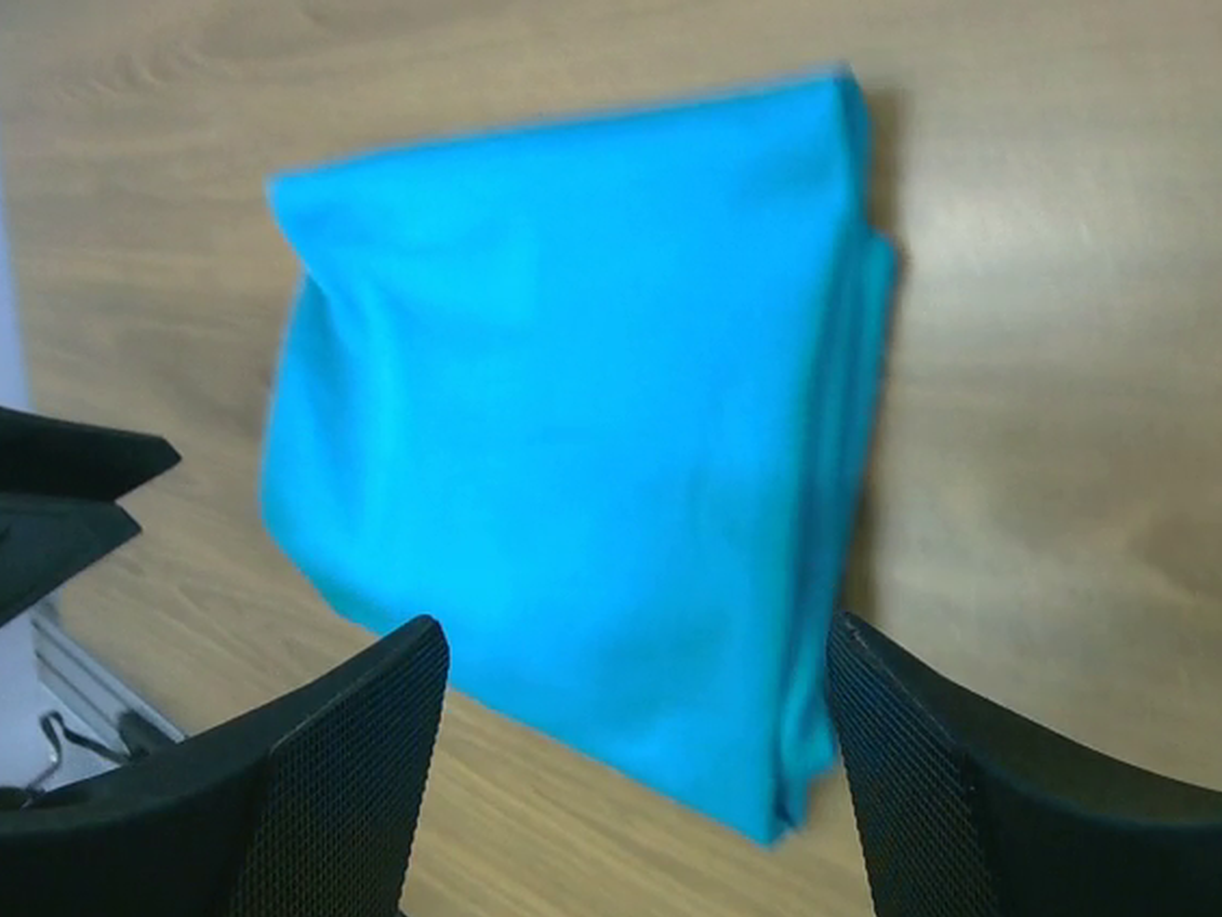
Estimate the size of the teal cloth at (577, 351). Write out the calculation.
Actual size: about 18.2 cm
Opposite edges: (566, 743), (585, 120)
Size in pixels = sqrt((585 - 566)^2 + (743 - 120)^2) = 623 px
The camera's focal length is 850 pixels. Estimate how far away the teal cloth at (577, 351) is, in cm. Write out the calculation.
Distance from the camera = focal length * actual size / size in pixels = 850 * 18.2 / 623 = 24.8 cm
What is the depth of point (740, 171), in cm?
20.4
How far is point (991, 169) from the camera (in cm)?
18.7
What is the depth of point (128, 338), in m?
0.493
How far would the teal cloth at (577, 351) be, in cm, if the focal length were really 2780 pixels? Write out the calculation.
Distance from the camera = focal length * actual size / size in pixels = 2780 * 18.2 / 623 = 81.2 cm
